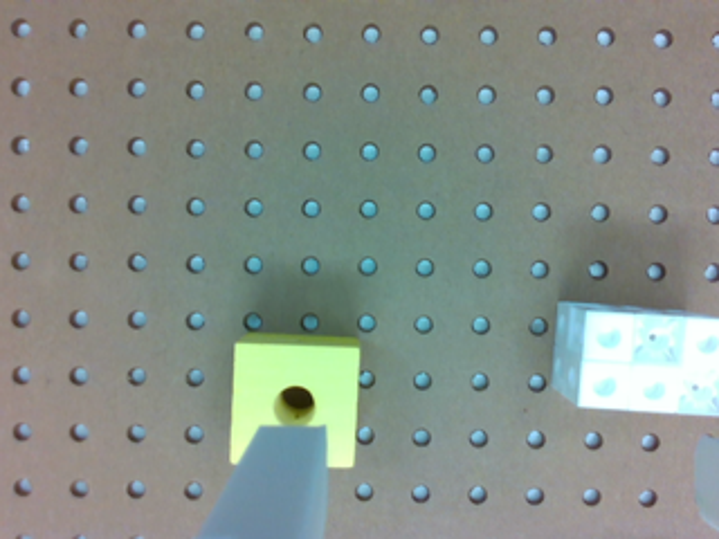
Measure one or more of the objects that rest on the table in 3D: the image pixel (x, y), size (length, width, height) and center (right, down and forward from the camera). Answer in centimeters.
- yellow block: [306, 380], [4.9, 4.9, 3.1], [-2.6, 5.1, 28.7] cm

